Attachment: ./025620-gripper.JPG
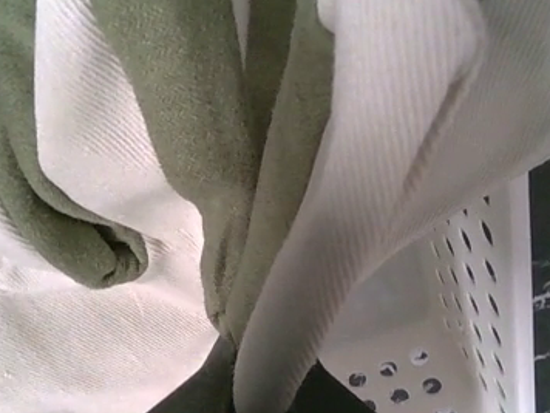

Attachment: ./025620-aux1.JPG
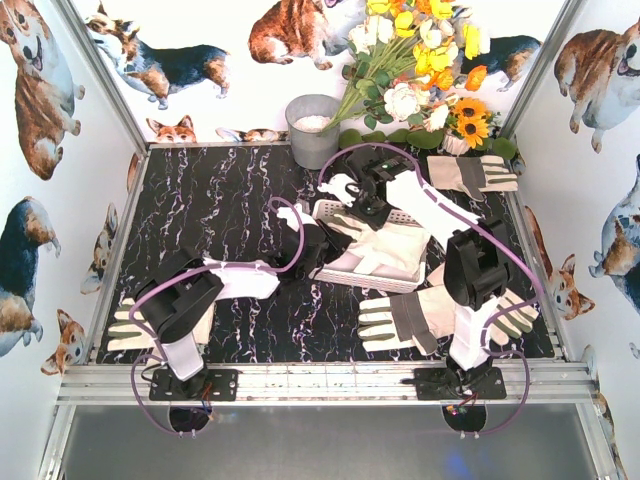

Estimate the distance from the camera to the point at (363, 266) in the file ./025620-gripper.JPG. approx. 7.4 cm
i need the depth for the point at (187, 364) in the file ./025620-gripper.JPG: approx. 15.4 cm
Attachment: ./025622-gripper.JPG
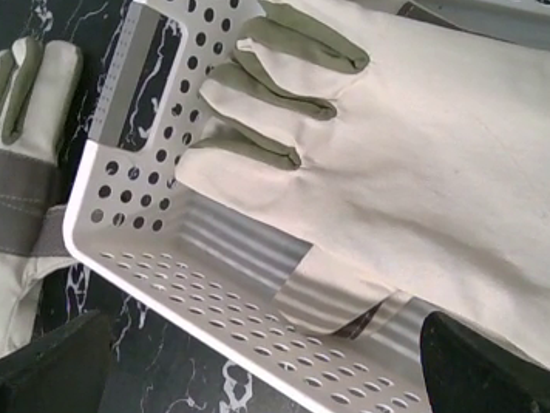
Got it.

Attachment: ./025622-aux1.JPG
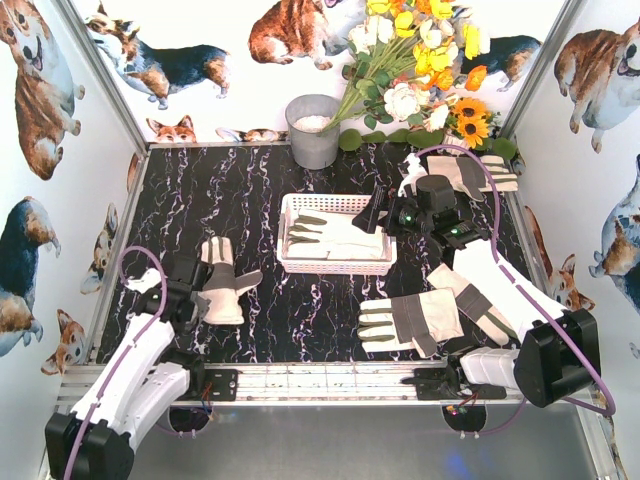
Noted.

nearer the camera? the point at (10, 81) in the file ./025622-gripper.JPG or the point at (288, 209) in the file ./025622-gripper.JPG the point at (288, 209) in the file ./025622-gripper.JPG
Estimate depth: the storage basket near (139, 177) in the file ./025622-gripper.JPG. approx. 36.8 cm
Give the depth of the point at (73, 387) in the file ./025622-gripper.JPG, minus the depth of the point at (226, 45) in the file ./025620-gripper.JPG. 3.6 cm
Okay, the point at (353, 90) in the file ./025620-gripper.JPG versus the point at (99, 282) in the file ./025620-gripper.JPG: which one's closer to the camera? the point at (353, 90) in the file ./025620-gripper.JPG
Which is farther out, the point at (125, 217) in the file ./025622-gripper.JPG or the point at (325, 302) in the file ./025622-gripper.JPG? the point at (125, 217) in the file ./025622-gripper.JPG
